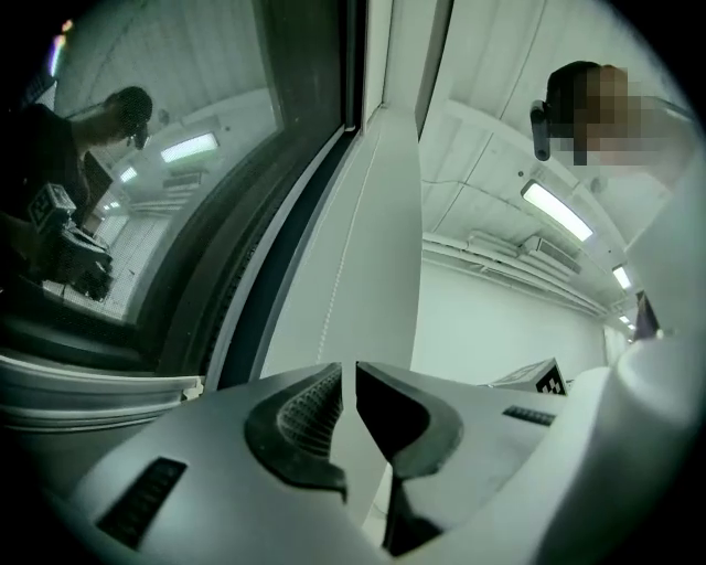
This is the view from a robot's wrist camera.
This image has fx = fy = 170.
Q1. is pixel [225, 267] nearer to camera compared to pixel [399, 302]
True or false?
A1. True

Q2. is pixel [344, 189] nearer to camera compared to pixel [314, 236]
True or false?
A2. False

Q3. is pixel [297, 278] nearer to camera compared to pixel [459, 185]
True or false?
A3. True

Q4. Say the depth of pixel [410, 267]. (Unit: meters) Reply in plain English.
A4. Maybe 0.306 metres.

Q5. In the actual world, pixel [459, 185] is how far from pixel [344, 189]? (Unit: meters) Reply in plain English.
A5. 1.788 metres or so.

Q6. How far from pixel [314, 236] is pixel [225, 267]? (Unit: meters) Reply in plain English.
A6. 0.185 metres

